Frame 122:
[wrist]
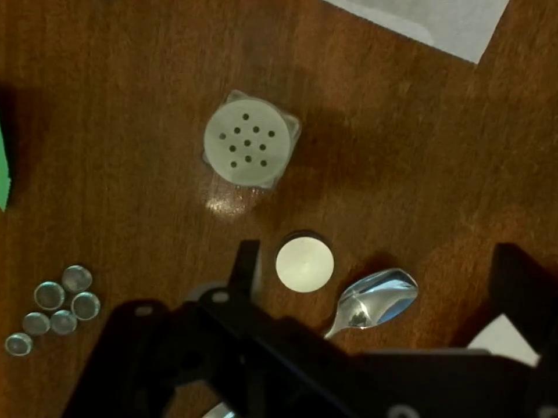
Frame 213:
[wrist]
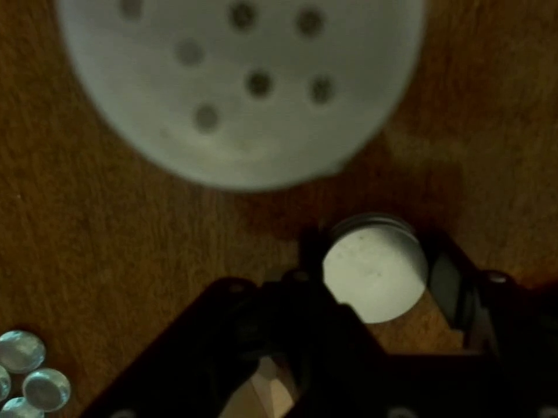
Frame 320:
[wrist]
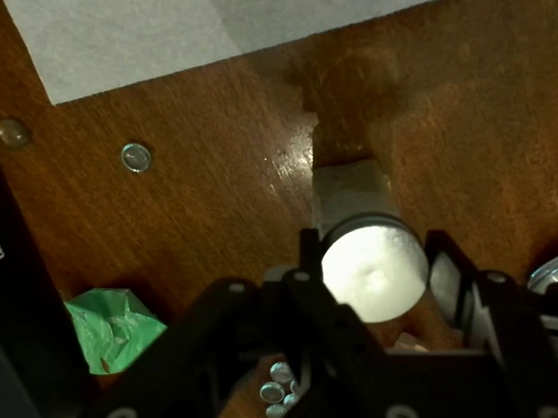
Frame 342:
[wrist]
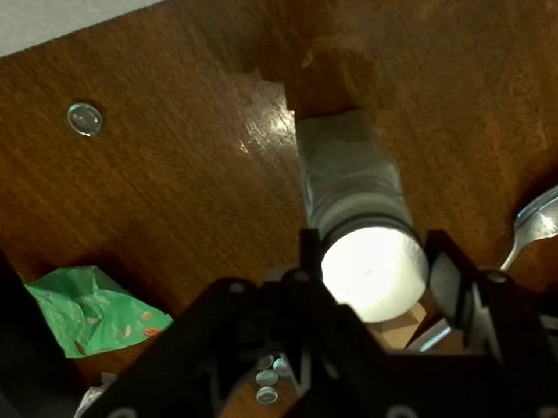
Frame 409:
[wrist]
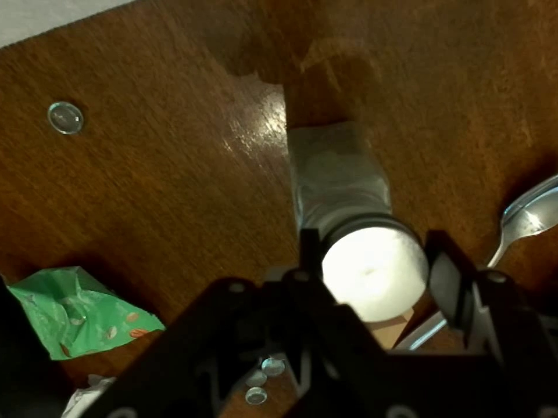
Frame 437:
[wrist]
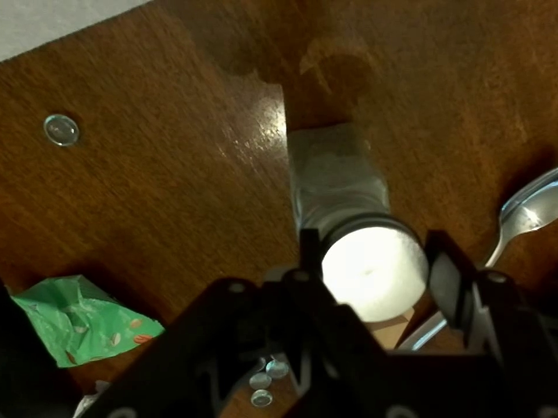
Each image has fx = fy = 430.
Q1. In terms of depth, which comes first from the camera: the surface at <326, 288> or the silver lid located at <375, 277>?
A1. the surface at <326, 288>

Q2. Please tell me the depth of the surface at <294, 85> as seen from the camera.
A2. 0.242 meters

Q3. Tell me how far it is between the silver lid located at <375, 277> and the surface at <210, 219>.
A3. 0.153 meters

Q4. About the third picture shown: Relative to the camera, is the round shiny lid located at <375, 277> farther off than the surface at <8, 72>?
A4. no

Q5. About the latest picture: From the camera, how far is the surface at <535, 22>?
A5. 0.227 meters

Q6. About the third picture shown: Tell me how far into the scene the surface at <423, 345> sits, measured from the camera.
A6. 0.315 meters

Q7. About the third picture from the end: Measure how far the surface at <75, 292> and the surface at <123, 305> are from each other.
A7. 0.034 meters

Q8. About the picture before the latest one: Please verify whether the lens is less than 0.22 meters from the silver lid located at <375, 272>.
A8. yes

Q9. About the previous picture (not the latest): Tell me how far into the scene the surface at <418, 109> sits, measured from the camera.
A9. 0.250 meters

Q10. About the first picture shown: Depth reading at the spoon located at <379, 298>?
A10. 0.297 meters

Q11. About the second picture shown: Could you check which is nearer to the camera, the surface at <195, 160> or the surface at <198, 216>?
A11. the surface at <195, 160>

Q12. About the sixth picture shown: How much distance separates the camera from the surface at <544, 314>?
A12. 0.114 meters

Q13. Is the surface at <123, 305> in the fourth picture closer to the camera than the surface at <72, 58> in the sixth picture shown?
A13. no

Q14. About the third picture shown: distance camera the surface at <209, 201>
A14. 0.288 meters

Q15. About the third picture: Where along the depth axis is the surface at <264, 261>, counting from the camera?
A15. 0.305 meters

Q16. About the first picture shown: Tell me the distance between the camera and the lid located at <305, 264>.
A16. 0.302 meters

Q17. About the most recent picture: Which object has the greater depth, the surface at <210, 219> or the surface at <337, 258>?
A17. the surface at <210, 219>

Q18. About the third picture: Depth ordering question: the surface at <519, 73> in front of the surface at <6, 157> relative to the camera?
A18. yes

